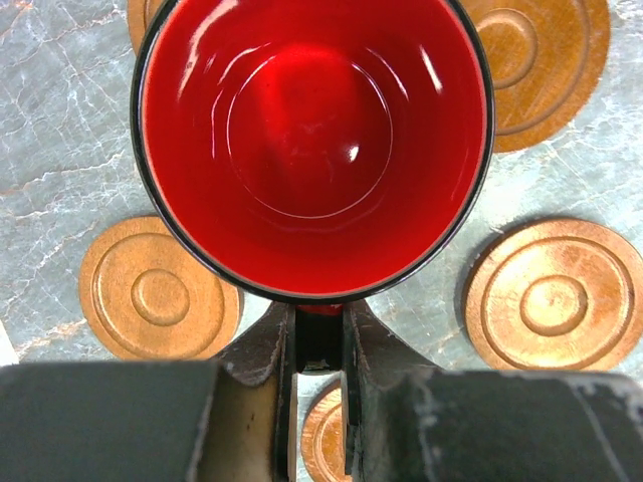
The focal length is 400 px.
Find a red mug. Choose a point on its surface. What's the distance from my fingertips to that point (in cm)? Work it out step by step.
Where the fingertips would meet: pixel (322, 294), depth ≈ 14.9 cm
Red mug: pixel (313, 136), depth ≈ 13.9 cm
Ahead = object depth − fingertip depth = 13.9 − 14.9 = -1.0 cm
Right of the fingertips ≈ -0.3 cm
Down from the fingertips ≈ -5.7 cm
Total distance = √(ahead² + right² + down²) = √((-1.0)² + (-0.3)² + (-5.7)²) = 5.8 cm
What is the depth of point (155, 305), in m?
0.264
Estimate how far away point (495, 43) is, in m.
0.212
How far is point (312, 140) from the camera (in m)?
0.139
